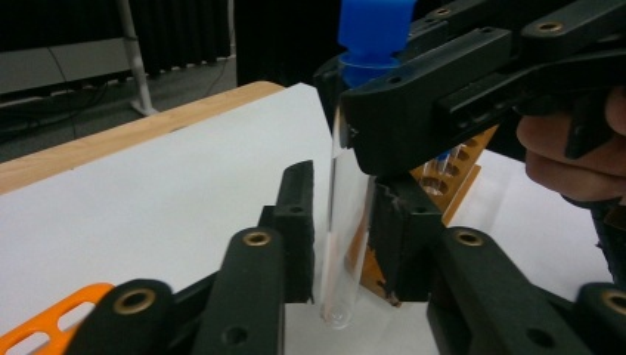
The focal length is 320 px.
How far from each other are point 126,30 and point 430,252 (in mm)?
1778

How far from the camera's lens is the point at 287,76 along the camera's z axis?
4.322 ft

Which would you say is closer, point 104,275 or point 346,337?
point 346,337

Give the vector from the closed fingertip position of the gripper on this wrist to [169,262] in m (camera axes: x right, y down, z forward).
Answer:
(-0.127, 0.063, 0.148)

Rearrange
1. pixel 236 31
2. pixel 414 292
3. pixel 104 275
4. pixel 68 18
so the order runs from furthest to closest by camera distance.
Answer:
pixel 68 18, pixel 236 31, pixel 104 275, pixel 414 292

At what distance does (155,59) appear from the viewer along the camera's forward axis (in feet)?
6.850

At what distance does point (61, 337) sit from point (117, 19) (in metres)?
2.115

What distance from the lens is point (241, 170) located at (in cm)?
37.0

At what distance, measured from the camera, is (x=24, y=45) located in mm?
1467

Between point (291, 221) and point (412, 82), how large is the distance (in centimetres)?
3.9

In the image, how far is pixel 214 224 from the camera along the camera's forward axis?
0.299 meters

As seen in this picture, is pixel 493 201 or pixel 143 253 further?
pixel 493 201

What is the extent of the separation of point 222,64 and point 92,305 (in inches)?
98.07

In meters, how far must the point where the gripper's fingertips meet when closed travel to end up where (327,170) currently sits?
0.277

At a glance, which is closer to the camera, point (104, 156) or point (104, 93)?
point (104, 156)

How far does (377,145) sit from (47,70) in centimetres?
175.4

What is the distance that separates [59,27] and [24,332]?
6.414 feet

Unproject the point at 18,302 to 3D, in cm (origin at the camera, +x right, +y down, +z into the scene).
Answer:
(-20.4, 8.7, 22.1)

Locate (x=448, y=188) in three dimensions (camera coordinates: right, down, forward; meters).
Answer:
(0.099, 0.008, 0.233)

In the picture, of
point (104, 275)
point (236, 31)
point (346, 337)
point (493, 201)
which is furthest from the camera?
point (236, 31)

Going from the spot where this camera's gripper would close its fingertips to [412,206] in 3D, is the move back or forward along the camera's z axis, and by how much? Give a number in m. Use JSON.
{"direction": "back", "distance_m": 0.043}

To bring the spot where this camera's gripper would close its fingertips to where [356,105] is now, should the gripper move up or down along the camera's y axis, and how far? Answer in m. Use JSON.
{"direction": "up", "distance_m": 0.022}

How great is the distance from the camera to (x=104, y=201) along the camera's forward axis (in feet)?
1.012

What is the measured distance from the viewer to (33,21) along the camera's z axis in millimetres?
1463

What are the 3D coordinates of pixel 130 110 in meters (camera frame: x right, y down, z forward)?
(-0.993, -0.368, 1.740)

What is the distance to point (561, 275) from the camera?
11.39 inches

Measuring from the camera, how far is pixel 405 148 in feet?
0.230
